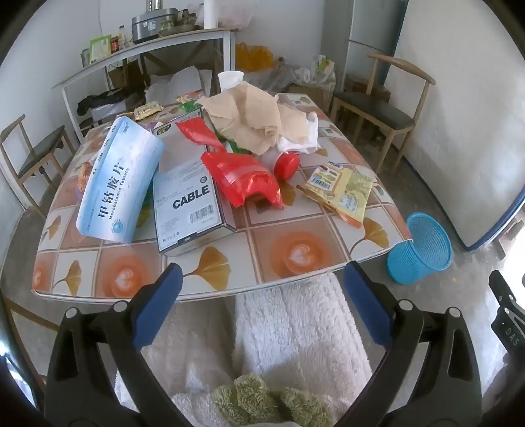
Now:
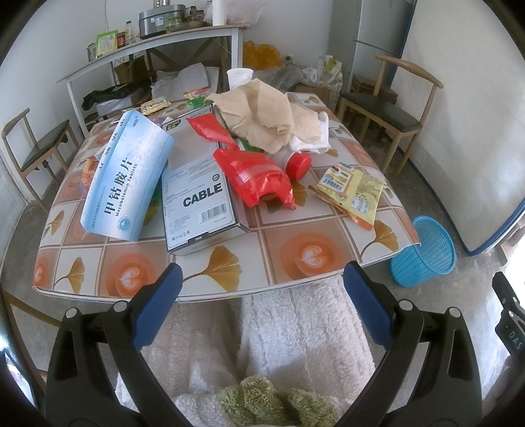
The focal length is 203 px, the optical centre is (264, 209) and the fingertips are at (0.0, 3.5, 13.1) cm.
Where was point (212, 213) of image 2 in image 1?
[200, 214]
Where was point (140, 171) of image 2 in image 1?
[132, 176]
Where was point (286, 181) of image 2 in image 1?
[273, 181]
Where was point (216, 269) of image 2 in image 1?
[206, 269]
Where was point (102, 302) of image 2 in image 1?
[99, 303]
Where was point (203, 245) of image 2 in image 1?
[194, 245]
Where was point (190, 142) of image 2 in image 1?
[180, 145]
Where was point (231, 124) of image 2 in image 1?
[220, 127]
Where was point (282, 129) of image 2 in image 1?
[270, 131]
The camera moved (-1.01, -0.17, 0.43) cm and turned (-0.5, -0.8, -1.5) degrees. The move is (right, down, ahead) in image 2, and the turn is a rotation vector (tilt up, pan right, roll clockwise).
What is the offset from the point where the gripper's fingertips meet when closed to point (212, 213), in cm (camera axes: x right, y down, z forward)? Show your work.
Match in image 1: (200, 214)
Lens distortion: small
With the camera's turn undone = (200, 214) rotated by (0.5, 0.8, 1.5) degrees = (203, 211)
Disparity in x = 203 - 212 = -9 px, too small to triangulate
Depth ≈ 17.3 cm
Right of the camera = (x - centre x) · depth / focal length = (212 - 264) · 17.3 / 203 = -4.4 cm
Down from the camera = (y - centre y) · depth / focal length = (213 - 209) · 17.3 / 203 = 0.3 cm
Offset = (right, down, depth) - fingertips = (-4.4, 0.3, 17.3) - (0.0, 3.5, 13.1) = (-4.4, -3.2, 4.2) cm
Between the fingers? no
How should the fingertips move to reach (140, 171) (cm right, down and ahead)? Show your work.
Match in image 1: (132, 176)
Lens distortion: too large to triangulate
Depth ≈ 18.3 cm
Right of the camera ≈ -13.0 cm
Down from the camera ≈ -3.9 cm
Offset = (right, down, depth) - fingertips = (-13.0, -3.9, 18.3) - (0.0, 3.5, 13.1) = (-13.0, -7.4, 5.2) cm
Between the fingers? no
